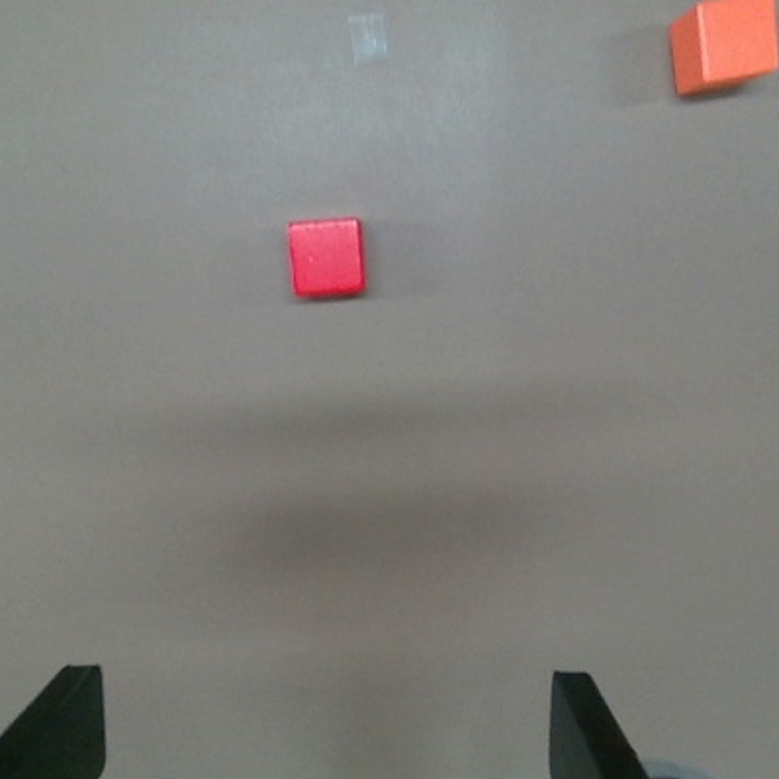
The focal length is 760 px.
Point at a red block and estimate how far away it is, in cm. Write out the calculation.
Position in the image: (325, 245)
Endpoints: (323, 221), (329, 297)
Apparent size = √((329 − 323)² + (297 − 221)²) = 76 px
Real size ≈ 5.1 cm
Distance = focal length × real size / apparent size = 760 × 5.1 / 76 = 51.0 cm
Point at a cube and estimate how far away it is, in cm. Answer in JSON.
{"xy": [727, 44], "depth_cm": 48.7}
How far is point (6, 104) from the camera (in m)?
0.532
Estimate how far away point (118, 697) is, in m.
0.634
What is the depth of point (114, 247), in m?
0.554
